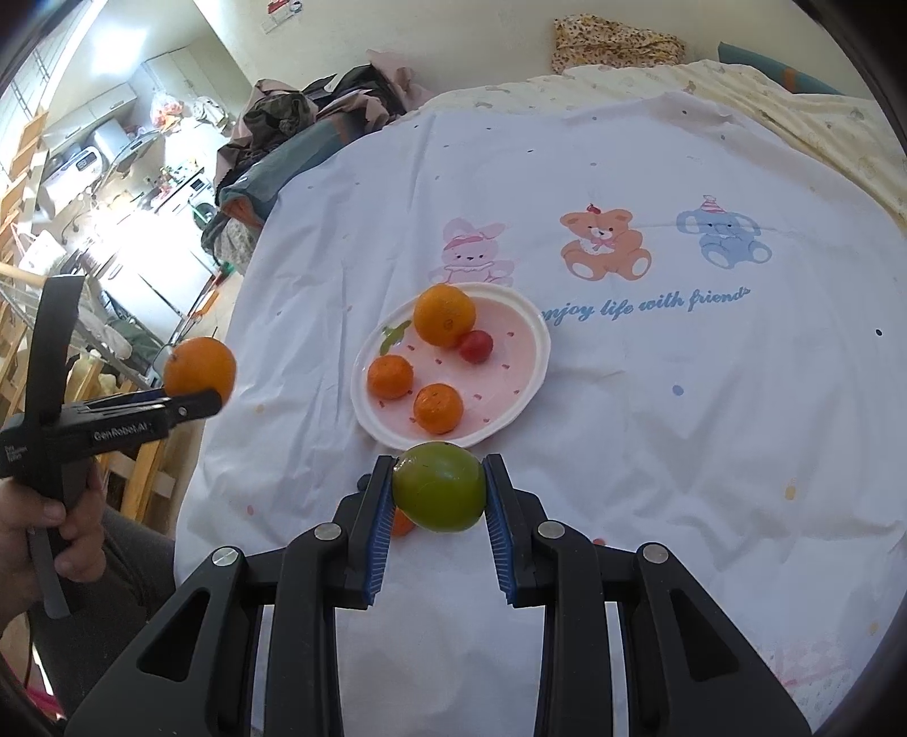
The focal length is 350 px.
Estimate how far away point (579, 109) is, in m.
0.593
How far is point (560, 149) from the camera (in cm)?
49.3
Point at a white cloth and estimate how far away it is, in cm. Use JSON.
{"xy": [735, 431], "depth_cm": 19.4}
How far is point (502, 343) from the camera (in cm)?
34.2
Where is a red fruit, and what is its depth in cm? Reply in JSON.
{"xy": [477, 344], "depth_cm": 32.7}
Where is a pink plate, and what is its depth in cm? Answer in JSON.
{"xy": [496, 390], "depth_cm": 31.5}
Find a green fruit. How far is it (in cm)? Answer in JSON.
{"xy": [439, 479], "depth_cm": 10.2}
